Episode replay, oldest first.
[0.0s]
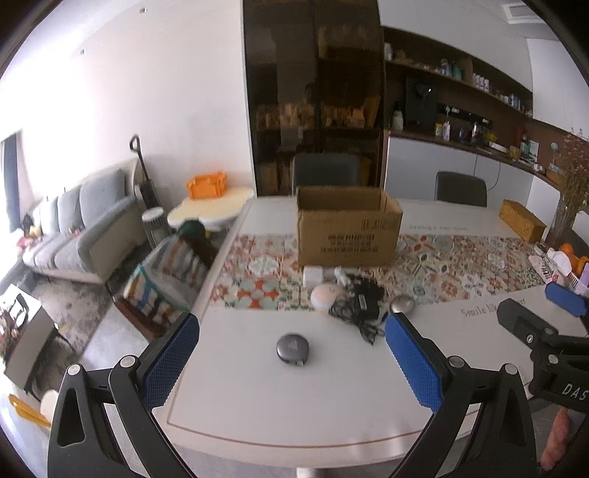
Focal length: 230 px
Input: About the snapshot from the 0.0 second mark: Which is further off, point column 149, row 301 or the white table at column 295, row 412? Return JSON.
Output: {"result": "point column 149, row 301"}
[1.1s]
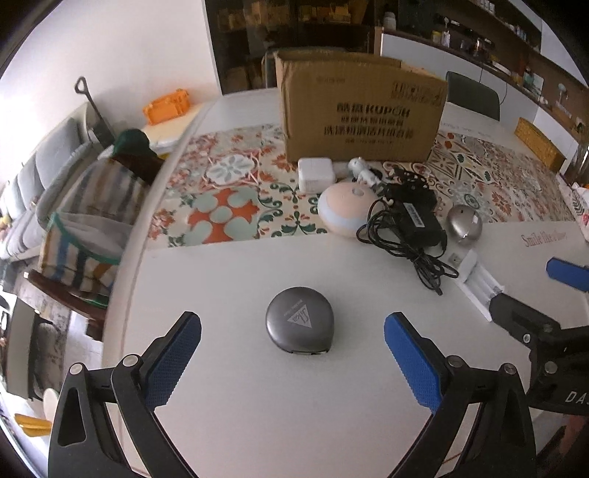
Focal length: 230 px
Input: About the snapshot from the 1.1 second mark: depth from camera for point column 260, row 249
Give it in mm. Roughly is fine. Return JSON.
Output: {"result_mm": 233}
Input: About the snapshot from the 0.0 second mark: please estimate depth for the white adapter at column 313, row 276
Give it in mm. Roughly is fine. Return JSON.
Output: {"result_mm": 477}
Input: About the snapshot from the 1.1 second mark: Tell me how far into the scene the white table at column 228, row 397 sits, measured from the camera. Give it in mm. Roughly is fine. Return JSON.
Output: {"result_mm": 152}
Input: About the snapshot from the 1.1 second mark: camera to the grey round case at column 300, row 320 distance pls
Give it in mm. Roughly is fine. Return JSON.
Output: {"result_mm": 162}
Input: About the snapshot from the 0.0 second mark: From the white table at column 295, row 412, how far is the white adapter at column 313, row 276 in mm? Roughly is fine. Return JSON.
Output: {"result_mm": 279}
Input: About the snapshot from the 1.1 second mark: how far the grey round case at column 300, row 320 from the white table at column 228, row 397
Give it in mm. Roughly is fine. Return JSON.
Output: {"result_mm": 91}
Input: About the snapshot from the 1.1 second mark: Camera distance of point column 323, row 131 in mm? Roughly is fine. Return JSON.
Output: {"result_mm": 262}
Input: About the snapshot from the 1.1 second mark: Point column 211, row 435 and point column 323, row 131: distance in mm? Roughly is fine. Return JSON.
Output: {"result_mm": 351}
